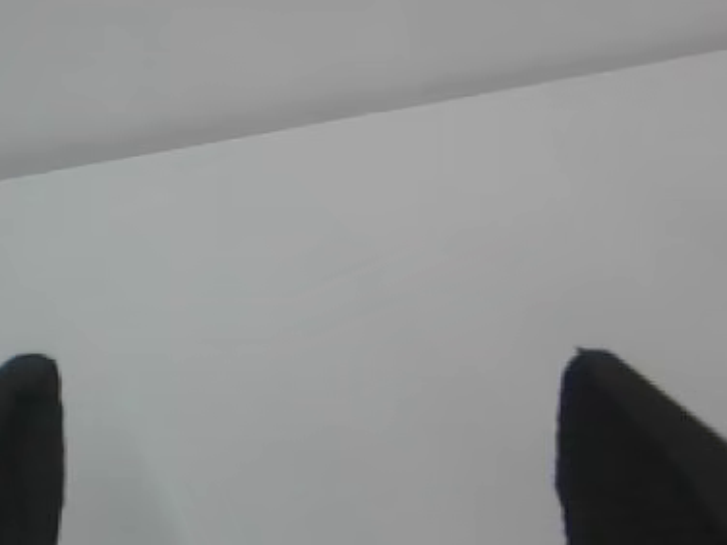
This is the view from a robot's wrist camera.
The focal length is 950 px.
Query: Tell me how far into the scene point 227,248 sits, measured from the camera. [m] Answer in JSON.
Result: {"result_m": 0.398}
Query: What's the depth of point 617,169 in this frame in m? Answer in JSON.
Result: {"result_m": 0.482}
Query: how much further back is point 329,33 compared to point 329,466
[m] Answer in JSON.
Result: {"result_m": 0.186}
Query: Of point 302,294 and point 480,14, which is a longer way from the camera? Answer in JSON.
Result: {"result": "point 480,14"}
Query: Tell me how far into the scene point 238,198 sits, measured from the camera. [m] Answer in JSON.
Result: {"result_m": 0.430}
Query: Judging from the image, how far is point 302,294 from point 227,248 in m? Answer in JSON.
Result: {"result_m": 0.043}
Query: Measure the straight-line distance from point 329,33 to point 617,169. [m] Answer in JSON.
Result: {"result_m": 0.162}
